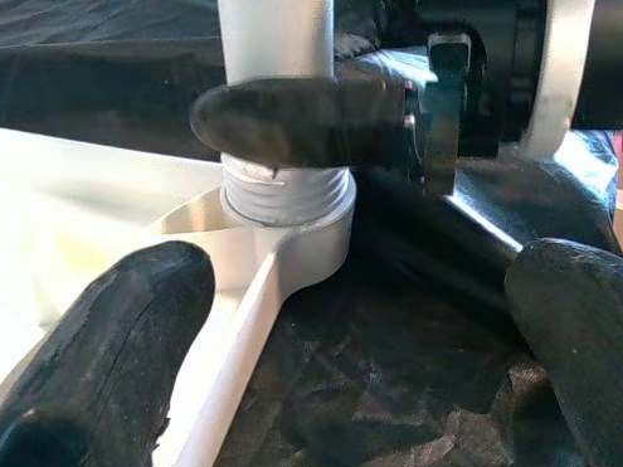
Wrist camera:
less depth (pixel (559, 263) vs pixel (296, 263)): pixel (559, 263)
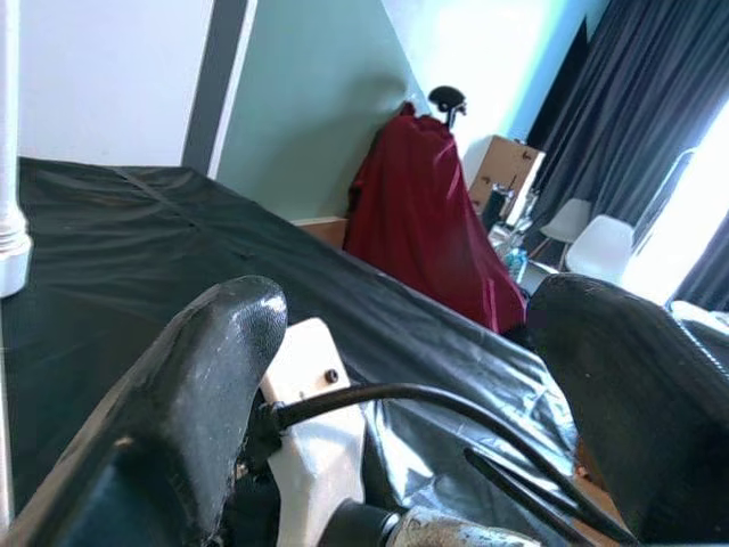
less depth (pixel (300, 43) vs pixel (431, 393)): pixel (431, 393)
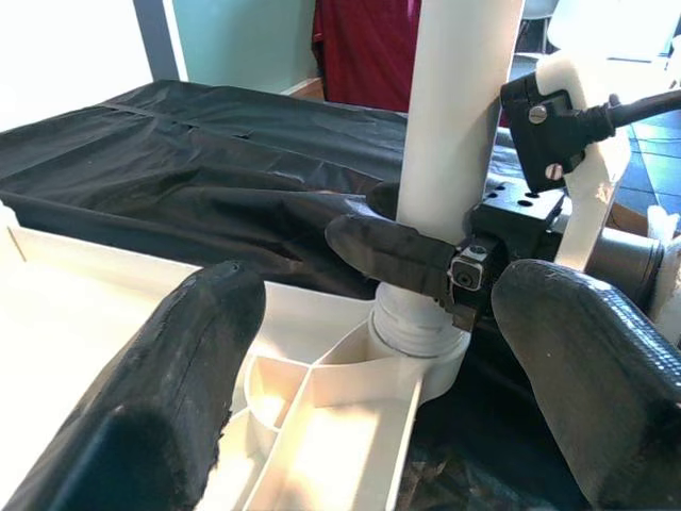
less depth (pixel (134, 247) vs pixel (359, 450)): pixel (359, 450)
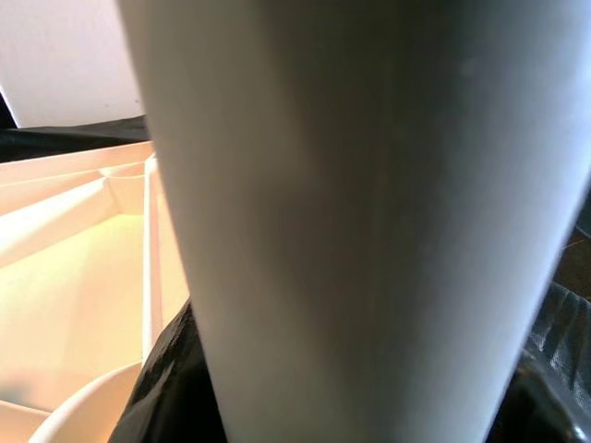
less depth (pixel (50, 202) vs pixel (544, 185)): pixel (544, 185)
